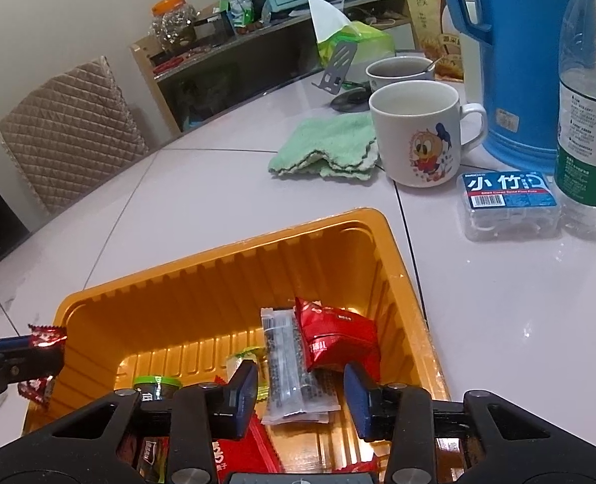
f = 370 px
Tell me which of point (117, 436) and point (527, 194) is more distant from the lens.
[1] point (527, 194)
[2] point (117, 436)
[1]

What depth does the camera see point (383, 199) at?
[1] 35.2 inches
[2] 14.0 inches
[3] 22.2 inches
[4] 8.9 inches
[2]

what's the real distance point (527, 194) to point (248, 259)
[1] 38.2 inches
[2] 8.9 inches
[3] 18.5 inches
[2]

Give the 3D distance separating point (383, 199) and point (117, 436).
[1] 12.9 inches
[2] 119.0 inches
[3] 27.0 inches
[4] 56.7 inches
[1]

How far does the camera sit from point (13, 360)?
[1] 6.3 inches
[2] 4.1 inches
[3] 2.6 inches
[1]

